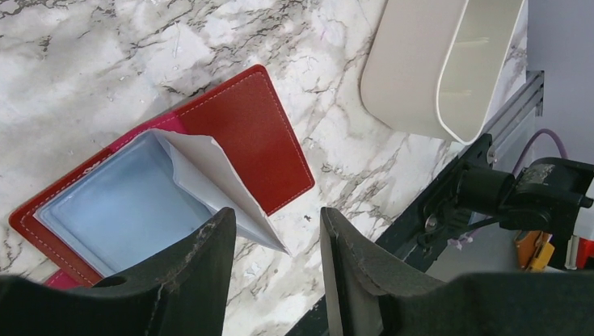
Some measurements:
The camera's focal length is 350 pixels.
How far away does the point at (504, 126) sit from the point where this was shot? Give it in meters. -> Around 0.580 m
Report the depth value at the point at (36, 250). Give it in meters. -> Around 0.180 m
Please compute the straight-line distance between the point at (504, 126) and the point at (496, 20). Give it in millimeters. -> Around 292 mm
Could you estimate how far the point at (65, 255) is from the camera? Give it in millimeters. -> Around 182 mm
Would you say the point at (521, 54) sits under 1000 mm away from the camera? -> Yes
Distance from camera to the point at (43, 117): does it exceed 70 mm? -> Yes
